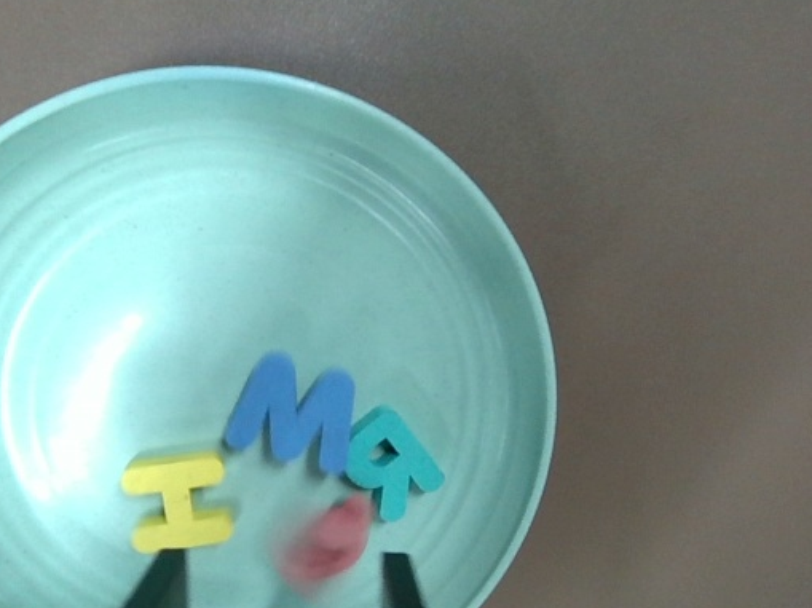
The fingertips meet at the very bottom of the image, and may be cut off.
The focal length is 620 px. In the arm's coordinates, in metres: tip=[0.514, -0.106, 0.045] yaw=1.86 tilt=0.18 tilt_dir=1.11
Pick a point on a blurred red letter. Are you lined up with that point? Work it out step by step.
Blurred red letter: at (329, 543)
Spot straight below the gripper: (273, 525)
Offset right in the image ≈ 0.019 m
Offset up in the image ≈ -0.007 m
Image right, in the arm's axes = (cos(yaw), sin(yaw)) = (cos(1.86), sin(1.86)) = (-0.285, 0.958)
Image up, in the arm's axes = (-sin(yaw), cos(yaw)) = (-0.958, -0.285)
Move = offset right × image right + offset up × image up = 0.019 × (-0.285, 0.958) + (-0.007) × (-0.958, -0.285) = (0.001, 0.020) m
Goal = tip + move = (0.514, -0.106) + (0.001, 0.020) = (0.515, -0.086) m
Distance to move = √(0.001² + 0.020²) = 0.02002 m
Lined up (within 0.02 m)? 0.02002 ≥ 0.02, so no
